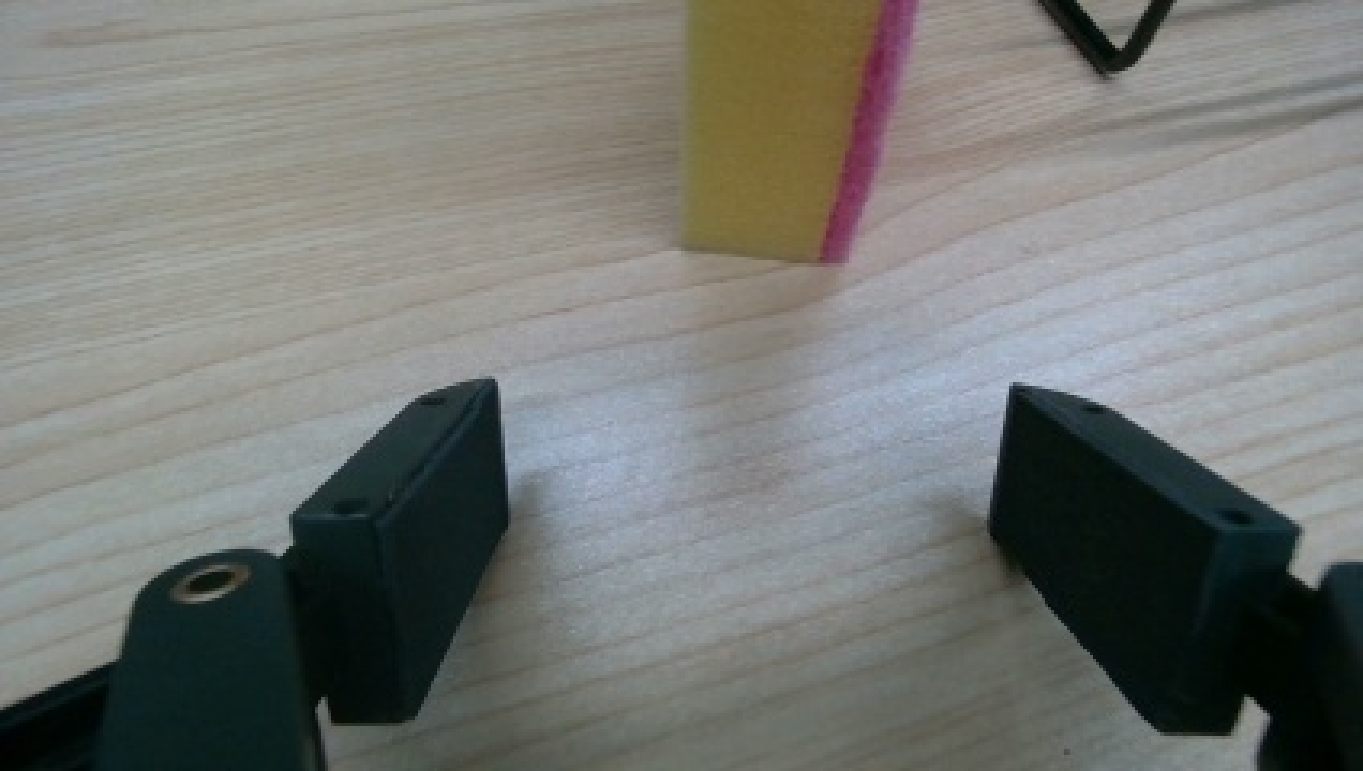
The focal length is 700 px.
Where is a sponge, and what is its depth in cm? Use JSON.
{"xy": [798, 59], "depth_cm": 9.3}
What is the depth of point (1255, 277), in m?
0.128
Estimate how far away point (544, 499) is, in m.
0.107
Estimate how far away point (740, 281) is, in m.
0.127
